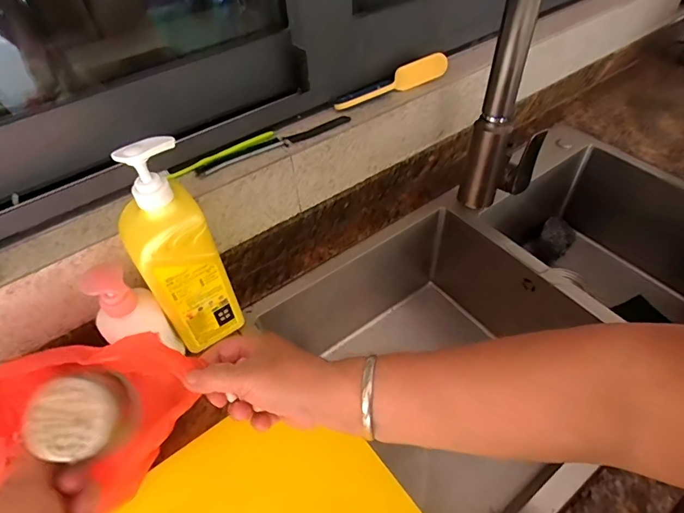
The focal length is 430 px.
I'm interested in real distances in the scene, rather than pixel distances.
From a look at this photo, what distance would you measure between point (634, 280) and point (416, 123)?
57.6 cm

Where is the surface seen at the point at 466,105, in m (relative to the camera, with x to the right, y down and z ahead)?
(0.218, -0.265, 0.757)

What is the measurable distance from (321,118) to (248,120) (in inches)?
4.30

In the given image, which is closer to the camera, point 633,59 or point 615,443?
point 615,443

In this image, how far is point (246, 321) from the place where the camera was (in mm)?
627

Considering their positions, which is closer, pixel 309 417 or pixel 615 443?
pixel 615 443

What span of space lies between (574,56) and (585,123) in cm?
21.7

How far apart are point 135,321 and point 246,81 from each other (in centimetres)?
35.2

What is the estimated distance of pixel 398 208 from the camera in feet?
2.519

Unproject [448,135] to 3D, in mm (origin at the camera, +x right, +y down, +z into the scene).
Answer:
(194, -221, 788)

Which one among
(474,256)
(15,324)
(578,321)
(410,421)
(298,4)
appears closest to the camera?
(410,421)

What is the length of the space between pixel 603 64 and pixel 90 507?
1.170m

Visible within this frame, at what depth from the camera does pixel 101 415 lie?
348 mm

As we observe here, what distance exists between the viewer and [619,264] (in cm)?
90.2

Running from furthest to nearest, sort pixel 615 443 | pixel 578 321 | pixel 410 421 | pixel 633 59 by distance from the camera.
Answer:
pixel 633 59, pixel 578 321, pixel 410 421, pixel 615 443

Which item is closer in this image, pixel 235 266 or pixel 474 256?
pixel 235 266

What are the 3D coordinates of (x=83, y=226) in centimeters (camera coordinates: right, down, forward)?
(-31.7, -3.7, 52.9)

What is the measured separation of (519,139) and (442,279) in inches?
13.24

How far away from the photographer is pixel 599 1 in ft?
2.870

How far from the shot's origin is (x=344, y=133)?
2.089ft

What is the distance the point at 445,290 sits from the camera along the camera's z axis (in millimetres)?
888

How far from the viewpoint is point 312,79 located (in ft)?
2.074

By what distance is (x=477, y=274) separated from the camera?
77.7 centimetres
